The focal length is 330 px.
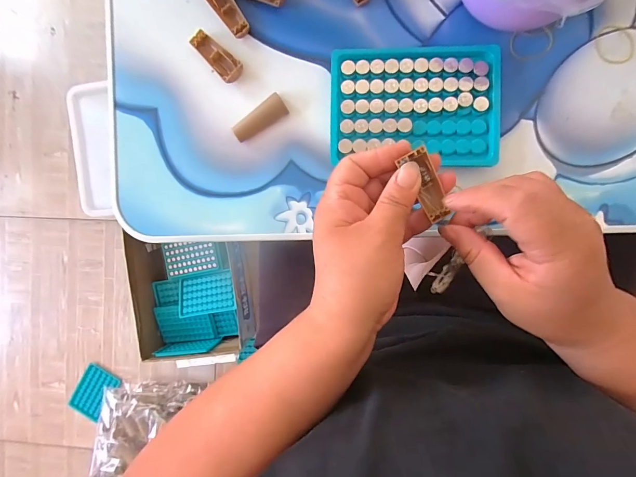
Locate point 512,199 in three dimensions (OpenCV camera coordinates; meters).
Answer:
(0.103, -0.021, 0.176)

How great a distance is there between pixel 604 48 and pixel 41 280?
1.158 m

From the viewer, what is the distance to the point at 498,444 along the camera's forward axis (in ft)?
0.548

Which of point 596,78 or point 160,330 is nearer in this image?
point 596,78

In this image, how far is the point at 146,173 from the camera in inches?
11.60

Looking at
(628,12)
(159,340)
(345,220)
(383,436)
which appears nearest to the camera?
(383,436)

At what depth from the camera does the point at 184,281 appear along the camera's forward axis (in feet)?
2.514

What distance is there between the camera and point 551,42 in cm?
27.1

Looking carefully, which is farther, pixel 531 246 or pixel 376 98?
pixel 376 98

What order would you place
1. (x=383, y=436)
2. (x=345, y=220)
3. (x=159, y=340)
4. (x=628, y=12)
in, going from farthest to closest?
1. (x=159, y=340)
2. (x=628, y=12)
3. (x=345, y=220)
4. (x=383, y=436)

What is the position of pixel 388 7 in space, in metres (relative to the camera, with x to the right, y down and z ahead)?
(0.060, -0.196, 0.281)

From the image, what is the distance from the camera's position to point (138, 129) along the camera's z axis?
0.295m

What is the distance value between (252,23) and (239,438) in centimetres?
32.3

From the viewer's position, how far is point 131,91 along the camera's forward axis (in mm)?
296

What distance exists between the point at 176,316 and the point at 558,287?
753 mm

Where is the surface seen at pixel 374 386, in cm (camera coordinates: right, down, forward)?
(3.7, 9.6, 21.7)

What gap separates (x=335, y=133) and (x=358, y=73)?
51 millimetres

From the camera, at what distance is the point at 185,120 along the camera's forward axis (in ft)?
0.967

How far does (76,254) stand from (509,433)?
996 mm

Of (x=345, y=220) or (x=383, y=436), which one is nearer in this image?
(x=383, y=436)

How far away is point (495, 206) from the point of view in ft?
0.593

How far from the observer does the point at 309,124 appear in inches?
11.20

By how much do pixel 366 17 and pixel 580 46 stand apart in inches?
6.92
